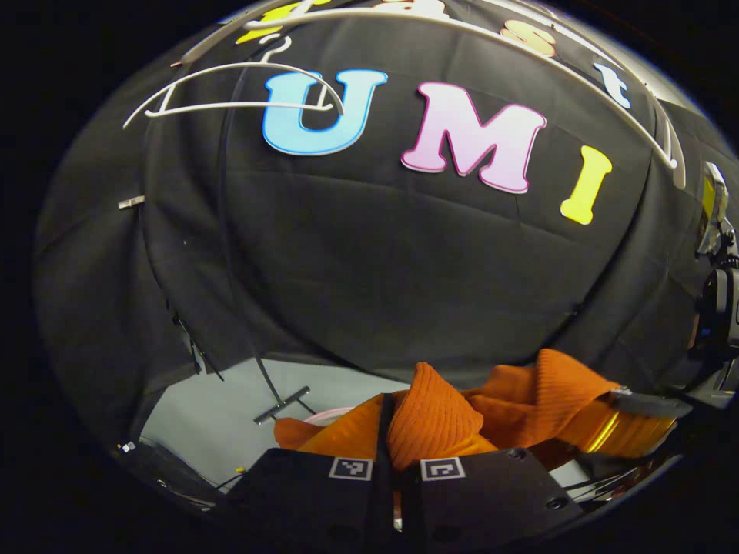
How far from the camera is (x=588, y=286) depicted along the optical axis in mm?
678

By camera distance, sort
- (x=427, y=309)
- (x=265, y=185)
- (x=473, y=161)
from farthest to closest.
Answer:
(x=427, y=309) > (x=265, y=185) > (x=473, y=161)

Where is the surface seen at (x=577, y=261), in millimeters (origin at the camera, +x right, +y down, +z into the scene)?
(714, -66, 626)

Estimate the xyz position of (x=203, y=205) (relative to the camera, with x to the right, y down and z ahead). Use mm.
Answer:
(-552, -261, 643)

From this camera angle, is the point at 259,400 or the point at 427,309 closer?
the point at 427,309

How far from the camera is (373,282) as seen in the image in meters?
0.784

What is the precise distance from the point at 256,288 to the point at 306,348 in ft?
1.323

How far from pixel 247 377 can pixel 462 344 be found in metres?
1.052

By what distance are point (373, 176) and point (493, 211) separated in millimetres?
339

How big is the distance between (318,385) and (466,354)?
712 mm

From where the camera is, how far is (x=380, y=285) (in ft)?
2.593

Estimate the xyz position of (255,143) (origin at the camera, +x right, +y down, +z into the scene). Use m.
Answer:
(-0.328, -0.416, 0.537)

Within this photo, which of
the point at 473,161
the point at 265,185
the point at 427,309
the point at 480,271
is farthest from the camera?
the point at 427,309

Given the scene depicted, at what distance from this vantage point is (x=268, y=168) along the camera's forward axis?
582 mm

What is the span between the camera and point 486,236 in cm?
63.6

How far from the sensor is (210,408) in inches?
33.99

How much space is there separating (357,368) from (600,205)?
128.6 cm

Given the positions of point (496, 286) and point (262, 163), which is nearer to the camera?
point (262, 163)

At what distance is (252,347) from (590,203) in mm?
1159

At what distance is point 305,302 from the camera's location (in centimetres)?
86.7

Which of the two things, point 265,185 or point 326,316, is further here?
point 326,316

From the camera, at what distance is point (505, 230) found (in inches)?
24.21

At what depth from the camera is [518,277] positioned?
0.704 m
